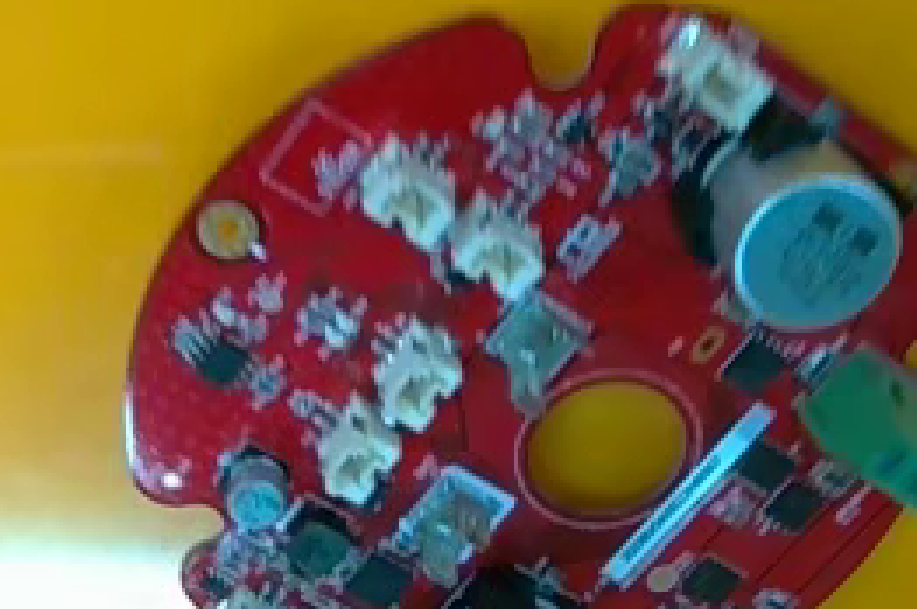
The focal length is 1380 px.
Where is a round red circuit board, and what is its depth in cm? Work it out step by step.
Position in the image: (568, 376)
Endpoints: (183, 587), (896, 144)
Size in pixels = √((896 − 183)² + (587 − 144)²) = 839 px
Actual size ≈ 10.0 cm
Distance = focal length × actual size ÷ size in pixels = 1380 × 10.0 ÷ 839 = 16.4 cm
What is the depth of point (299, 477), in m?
0.157
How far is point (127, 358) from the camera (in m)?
0.163
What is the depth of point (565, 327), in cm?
14.8
